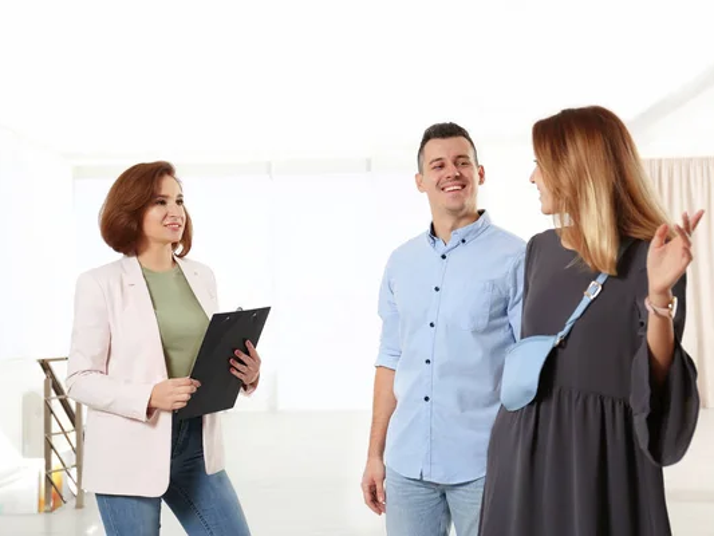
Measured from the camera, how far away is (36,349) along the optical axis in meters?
7.85

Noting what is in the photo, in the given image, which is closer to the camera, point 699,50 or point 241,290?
point 699,50

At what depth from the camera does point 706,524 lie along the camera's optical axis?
4315mm

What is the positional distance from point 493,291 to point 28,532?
3745mm

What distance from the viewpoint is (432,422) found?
1.87 meters

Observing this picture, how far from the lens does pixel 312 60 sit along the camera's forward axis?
5.98 metres

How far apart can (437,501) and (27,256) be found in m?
6.64

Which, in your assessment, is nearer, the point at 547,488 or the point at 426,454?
the point at 547,488

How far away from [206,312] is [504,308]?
72 centimetres

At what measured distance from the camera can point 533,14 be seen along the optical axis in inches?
201

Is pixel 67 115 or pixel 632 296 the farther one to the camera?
pixel 67 115

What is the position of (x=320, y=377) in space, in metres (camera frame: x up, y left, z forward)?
(-1.22, 0.41, 9.62)

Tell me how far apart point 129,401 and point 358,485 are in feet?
12.2

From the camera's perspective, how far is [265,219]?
9800 mm

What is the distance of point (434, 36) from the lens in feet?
17.7

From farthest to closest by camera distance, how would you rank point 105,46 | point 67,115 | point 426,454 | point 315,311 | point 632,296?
1. point 315,311
2. point 67,115
3. point 105,46
4. point 426,454
5. point 632,296

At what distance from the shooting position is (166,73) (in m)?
6.15

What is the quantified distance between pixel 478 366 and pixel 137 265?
0.83 metres

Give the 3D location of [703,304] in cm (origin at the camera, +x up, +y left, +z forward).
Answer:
(-38, -361, 886)

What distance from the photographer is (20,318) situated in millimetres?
7428

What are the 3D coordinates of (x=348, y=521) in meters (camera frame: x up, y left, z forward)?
(-1.33, 0.04, 4.50)

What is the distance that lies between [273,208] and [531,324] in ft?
27.8

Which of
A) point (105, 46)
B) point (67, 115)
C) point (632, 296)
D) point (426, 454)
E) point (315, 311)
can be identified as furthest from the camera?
point (315, 311)
